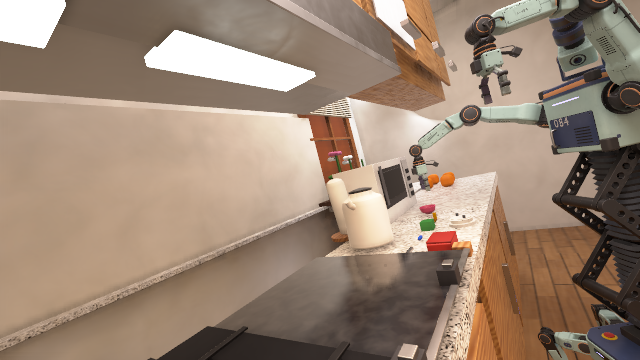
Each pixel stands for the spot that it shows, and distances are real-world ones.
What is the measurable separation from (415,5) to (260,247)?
6.921 feet

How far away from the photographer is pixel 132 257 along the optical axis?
5.127ft

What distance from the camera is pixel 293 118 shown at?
3.025 metres

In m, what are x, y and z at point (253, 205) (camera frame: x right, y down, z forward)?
(-0.557, 0.214, 2.335)

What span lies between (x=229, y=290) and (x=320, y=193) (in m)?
1.434

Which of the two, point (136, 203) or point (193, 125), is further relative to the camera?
point (193, 125)

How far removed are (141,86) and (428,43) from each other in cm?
183.6

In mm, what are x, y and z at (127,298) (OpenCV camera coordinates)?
(-1081, 665, 1564)

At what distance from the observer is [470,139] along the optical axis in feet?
11.740

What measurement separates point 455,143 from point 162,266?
11.609 ft

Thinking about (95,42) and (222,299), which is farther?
(222,299)

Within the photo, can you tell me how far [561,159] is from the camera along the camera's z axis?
10.224ft

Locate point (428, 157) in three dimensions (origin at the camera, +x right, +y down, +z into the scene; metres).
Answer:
(1.517, -0.315, 3.894)

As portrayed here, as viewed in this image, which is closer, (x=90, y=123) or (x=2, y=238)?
(x=2, y=238)

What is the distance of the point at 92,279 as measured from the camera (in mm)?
1405

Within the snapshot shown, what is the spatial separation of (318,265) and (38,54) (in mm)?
870

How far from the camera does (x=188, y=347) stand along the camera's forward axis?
0.620 metres

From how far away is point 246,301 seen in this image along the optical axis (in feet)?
7.134

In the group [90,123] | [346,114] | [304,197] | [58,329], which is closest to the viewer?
[58,329]

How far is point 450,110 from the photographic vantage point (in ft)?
11.996

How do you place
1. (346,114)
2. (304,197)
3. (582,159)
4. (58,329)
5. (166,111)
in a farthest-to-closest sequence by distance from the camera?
(346,114), (304,197), (166,111), (58,329), (582,159)

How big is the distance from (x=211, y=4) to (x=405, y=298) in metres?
0.631

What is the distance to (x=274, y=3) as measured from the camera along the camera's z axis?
0.361 meters
